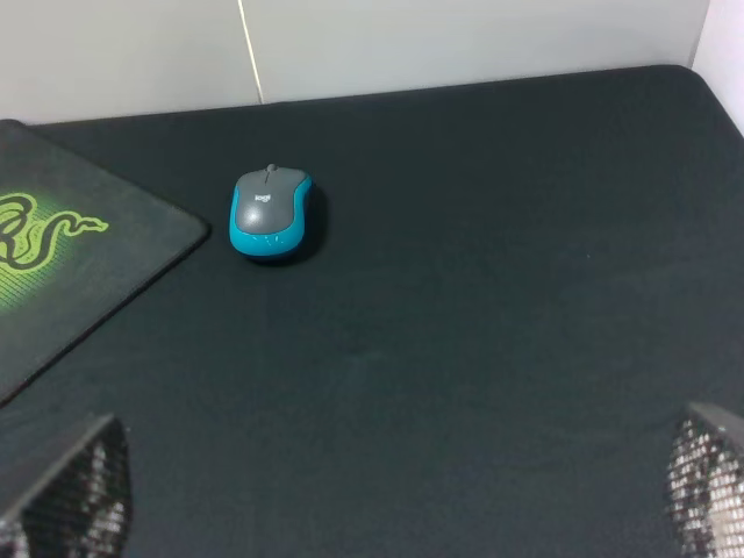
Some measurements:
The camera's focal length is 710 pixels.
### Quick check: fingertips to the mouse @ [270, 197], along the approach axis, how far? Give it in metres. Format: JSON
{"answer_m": 0.389}

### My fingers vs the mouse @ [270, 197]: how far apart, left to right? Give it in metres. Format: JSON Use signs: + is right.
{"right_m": -0.065}

